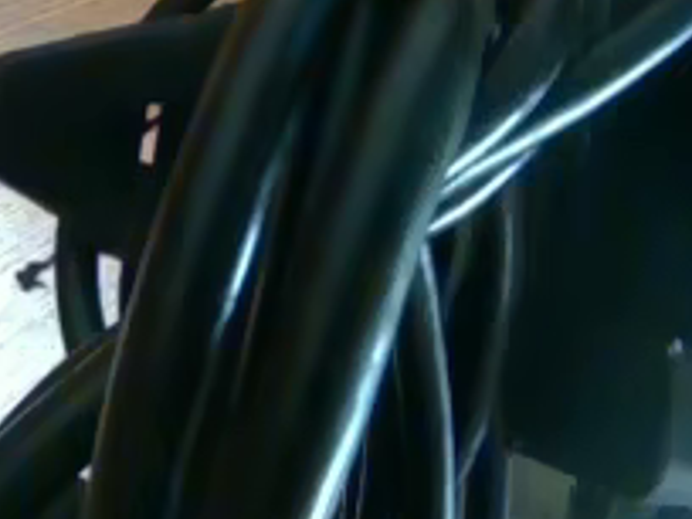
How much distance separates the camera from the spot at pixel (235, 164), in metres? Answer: 0.075
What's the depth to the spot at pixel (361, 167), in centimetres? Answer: 7.5
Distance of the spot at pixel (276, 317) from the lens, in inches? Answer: 2.9
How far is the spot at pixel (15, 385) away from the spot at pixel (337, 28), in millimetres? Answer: 295
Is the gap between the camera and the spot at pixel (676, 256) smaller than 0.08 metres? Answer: No
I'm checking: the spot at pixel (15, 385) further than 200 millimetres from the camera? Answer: Yes
